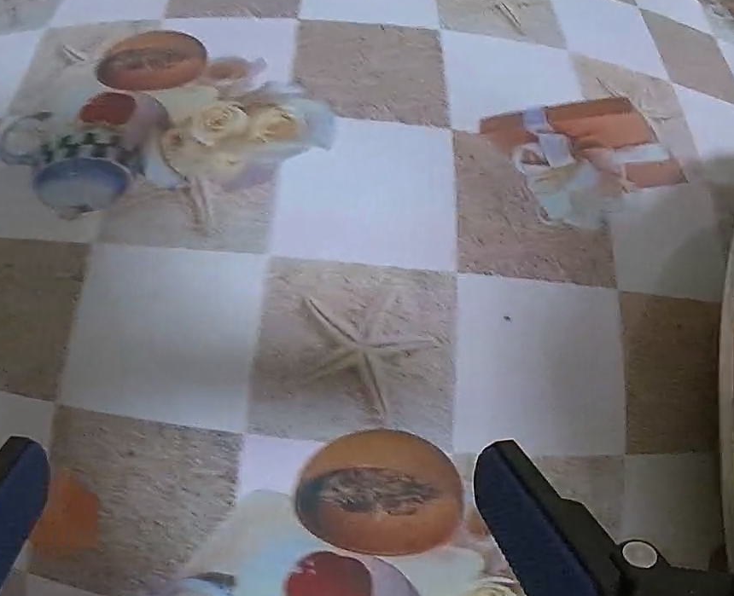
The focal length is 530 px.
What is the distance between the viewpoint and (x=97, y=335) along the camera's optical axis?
16.3 centimetres

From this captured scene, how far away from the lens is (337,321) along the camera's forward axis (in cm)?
17.3

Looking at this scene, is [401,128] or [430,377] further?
[401,128]

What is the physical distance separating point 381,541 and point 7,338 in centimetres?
14.9

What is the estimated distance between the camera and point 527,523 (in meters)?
0.089

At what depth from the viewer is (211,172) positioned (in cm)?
18.7

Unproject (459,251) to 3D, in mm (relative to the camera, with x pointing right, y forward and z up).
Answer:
(33, 186, 16)

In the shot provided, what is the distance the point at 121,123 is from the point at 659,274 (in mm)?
230

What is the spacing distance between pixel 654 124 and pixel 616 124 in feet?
0.085

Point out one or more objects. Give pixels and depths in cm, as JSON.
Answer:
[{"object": "checked tablecloth", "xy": [163, 321], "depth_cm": 16.7}]

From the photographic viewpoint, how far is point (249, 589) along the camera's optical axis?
14.0cm

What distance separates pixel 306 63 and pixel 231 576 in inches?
7.86

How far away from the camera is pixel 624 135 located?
0.214m

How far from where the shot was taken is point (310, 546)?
147 mm

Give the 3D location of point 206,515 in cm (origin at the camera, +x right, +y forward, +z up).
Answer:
(-4.7, 14.7, -6.8)

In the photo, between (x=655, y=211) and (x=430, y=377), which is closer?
(x=430, y=377)

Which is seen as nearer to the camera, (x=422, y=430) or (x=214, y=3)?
(x=422, y=430)

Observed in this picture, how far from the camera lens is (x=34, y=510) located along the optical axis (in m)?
0.085
